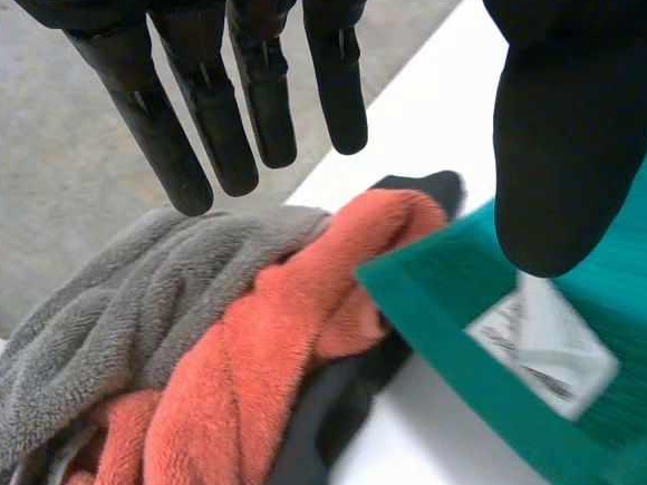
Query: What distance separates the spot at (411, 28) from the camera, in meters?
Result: 0.600 meters
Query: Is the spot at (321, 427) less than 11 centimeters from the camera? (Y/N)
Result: N
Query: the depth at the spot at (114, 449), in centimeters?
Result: 21.5 centimeters
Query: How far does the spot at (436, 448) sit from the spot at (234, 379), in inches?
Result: 3.9 inches
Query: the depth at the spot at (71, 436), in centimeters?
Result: 24.6 centimeters
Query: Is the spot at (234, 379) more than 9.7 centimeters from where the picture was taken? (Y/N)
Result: Y
